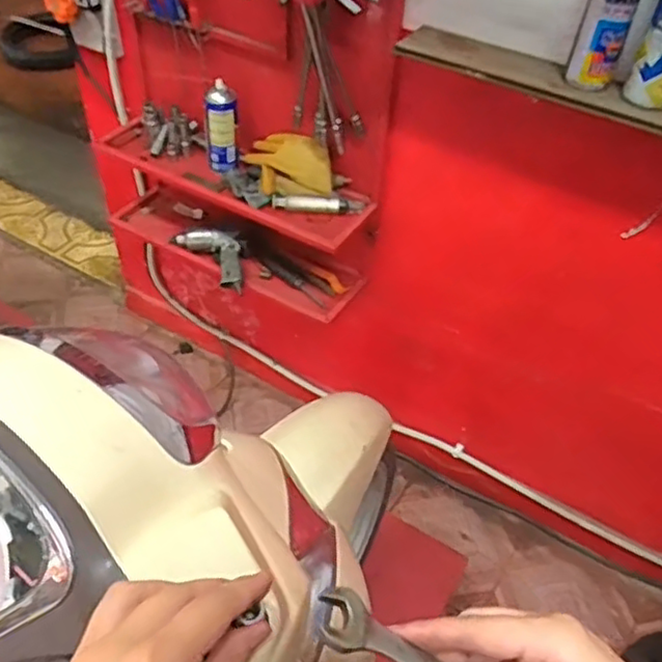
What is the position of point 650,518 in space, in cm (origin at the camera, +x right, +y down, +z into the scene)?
(69.5, 40.8, 147.6)

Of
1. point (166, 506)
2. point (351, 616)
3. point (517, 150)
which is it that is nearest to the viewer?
point (351, 616)

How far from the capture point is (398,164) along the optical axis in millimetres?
1261

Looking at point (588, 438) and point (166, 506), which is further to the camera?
point (588, 438)

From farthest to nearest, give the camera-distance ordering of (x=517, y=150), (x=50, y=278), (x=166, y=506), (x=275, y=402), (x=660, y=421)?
(x=50, y=278) > (x=275, y=402) > (x=660, y=421) > (x=517, y=150) > (x=166, y=506)

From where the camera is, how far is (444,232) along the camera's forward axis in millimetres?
1314

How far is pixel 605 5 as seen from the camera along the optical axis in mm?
860

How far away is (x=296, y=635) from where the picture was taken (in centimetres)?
36.0

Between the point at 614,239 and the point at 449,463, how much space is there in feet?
2.434

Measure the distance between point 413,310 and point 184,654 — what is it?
124.8 centimetres

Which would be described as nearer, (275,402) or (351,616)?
(351,616)

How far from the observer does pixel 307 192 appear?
129.0 cm

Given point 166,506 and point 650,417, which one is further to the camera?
point 650,417

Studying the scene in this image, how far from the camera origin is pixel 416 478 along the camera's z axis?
1708 mm

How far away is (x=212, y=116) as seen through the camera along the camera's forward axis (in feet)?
4.258

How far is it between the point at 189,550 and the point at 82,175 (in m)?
2.426

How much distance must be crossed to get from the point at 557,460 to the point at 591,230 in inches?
23.75

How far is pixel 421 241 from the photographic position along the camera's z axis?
53.32 inches

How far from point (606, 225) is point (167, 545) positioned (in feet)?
3.252

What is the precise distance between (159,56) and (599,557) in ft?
4.843

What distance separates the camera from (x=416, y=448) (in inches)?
66.71

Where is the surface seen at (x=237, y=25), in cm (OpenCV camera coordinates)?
(-16.8, -54.8, 121.4)

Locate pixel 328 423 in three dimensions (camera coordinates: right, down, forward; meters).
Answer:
(-0.004, 0.128, 0.935)
